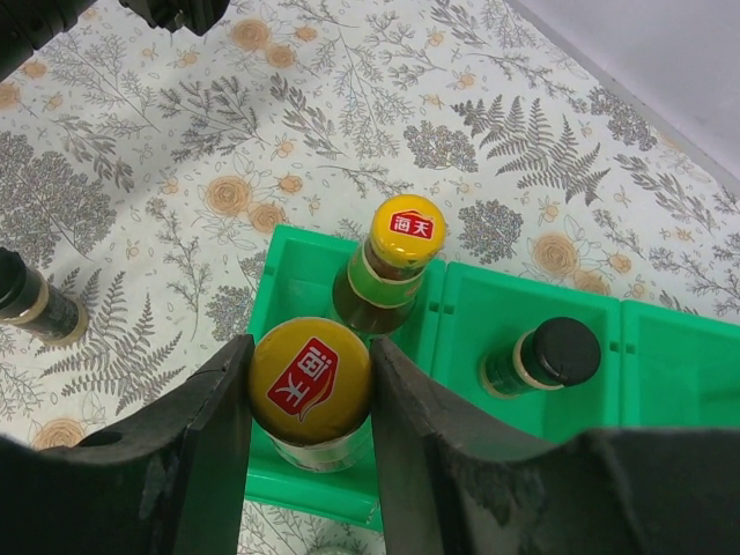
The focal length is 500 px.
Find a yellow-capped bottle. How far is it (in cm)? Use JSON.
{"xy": [379, 278], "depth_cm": 24.7}
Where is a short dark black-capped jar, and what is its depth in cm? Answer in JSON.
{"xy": [549, 361], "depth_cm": 29.0}
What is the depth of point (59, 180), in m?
0.435
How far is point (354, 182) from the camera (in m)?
0.447
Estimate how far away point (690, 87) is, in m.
0.460
